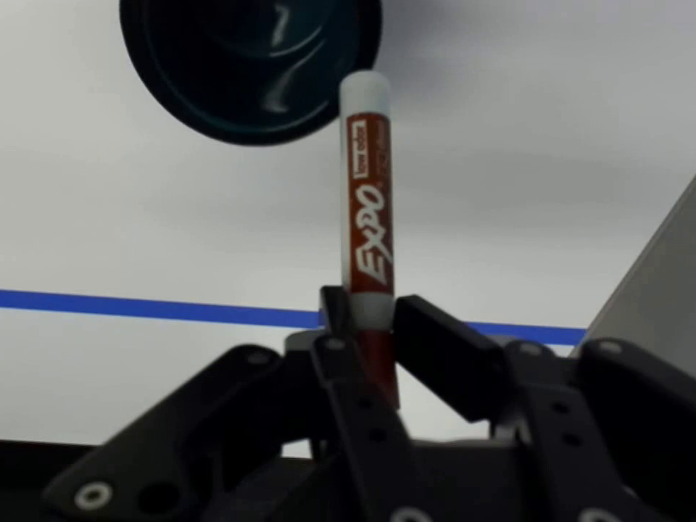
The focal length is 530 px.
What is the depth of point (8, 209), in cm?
39.8
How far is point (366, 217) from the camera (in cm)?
17.5
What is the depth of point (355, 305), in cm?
16.8
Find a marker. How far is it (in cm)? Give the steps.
Location: (366, 198)
Endpoints: (341, 240), (392, 238)
Span in pixels = sqrt((392 - 341)^2 + (240 - 238)^2) = 51 px
Physical span: about 1.6 cm
Depth = focal length * physical span / span in pixels = 530 * 1.6 / 51 = 16.6 cm
